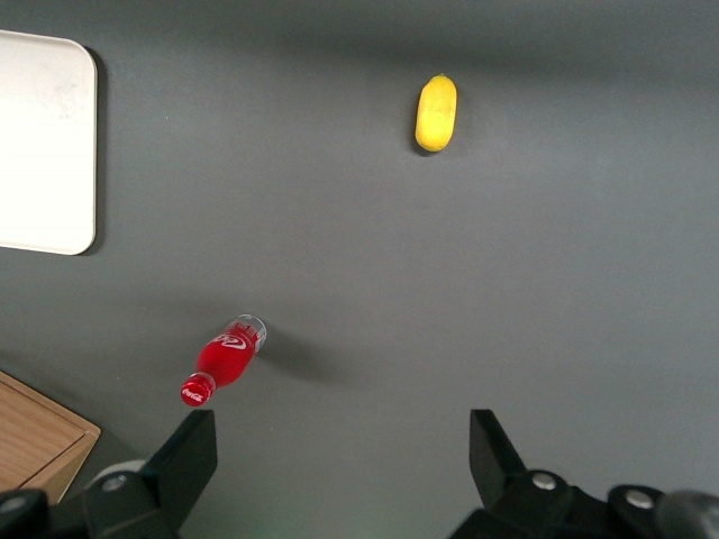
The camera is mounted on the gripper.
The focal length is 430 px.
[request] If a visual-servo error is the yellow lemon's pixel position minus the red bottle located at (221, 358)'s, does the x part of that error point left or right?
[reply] Right
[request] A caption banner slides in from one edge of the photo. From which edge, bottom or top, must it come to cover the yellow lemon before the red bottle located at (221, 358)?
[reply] Top
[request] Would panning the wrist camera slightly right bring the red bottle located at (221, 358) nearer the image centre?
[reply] No
